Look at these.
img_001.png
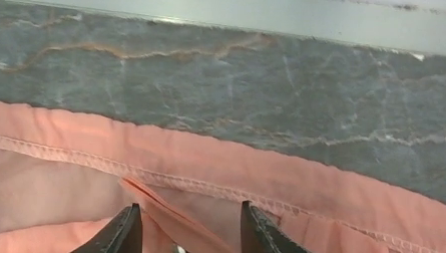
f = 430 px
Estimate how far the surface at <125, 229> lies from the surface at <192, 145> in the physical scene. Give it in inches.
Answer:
Approximately 2.3 in
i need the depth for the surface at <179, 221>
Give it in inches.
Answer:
Approximately 6.3 in
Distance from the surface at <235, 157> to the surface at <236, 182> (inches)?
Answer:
Approximately 0.4 in
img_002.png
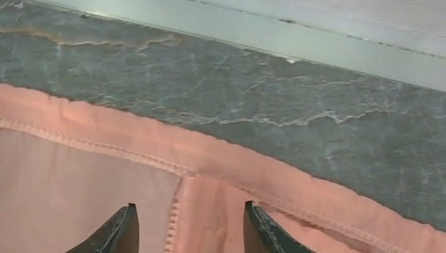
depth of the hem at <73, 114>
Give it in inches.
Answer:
Approximately 8.1 in
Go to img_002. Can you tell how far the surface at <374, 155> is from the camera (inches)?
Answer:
Approximately 8.6 in
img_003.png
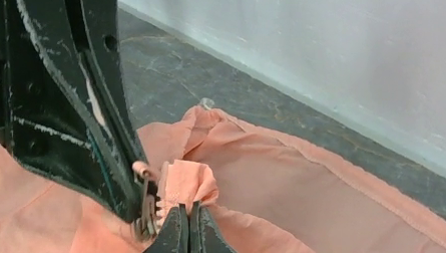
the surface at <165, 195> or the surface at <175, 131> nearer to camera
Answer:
The surface at <165, 195>
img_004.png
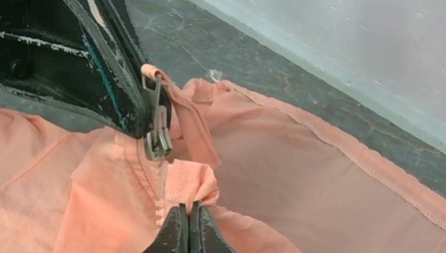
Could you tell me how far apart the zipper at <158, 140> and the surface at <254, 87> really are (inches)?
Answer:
Approximately 10.8 in
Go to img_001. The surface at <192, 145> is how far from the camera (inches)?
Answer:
Approximately 6.6 in
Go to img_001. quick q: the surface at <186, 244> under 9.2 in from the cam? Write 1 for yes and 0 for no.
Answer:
1
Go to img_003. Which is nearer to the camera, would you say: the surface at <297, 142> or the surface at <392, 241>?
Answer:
The surface at <392, 241>
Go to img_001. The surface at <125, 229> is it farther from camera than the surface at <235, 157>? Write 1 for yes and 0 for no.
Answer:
0
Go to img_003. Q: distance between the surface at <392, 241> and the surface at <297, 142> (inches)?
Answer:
Approximately 5.0 in
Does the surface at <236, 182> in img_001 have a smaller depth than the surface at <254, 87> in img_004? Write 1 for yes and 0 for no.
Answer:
1
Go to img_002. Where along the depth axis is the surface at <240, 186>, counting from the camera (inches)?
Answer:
Approximately 8.0 in
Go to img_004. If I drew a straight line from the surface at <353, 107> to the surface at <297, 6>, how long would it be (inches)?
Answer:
Approximately 4.9 in
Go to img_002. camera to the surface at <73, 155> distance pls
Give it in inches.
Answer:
Approximately 7.9 in
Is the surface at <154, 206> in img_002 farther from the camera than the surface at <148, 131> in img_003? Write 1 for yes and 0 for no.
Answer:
0
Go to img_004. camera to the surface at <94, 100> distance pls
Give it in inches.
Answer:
Approximately 6.5 in
